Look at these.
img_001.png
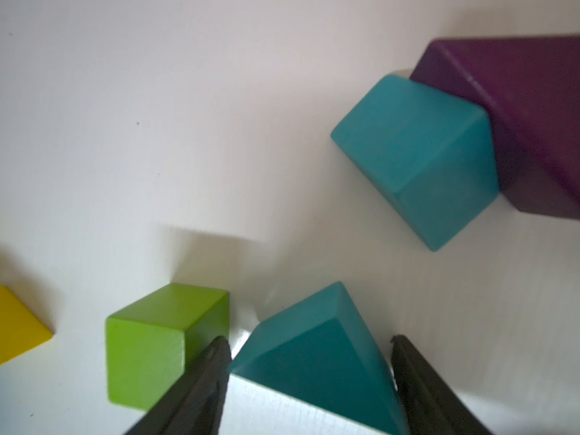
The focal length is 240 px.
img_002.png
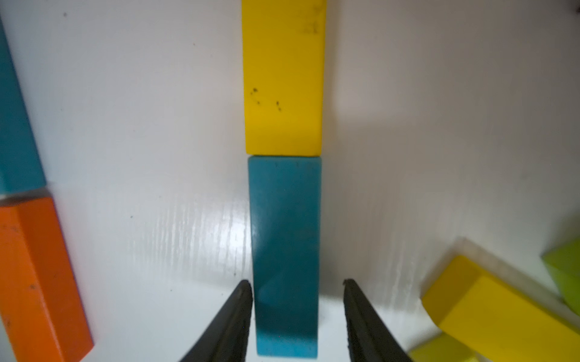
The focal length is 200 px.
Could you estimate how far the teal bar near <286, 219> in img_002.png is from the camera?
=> 8.4 centimetres
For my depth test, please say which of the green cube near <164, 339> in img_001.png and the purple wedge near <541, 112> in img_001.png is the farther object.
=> The green cube
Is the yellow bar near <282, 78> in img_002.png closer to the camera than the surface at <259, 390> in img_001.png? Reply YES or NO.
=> YES
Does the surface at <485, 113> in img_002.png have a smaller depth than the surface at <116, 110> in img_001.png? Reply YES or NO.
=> YES
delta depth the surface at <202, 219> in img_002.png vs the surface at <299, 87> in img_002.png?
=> 2.2 centimetres
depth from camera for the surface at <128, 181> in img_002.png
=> 9.6 centimetres
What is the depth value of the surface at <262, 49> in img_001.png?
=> 9.4 centimetres
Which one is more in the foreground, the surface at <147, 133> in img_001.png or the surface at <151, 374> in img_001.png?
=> The surface at <151, 374> in img_001.png
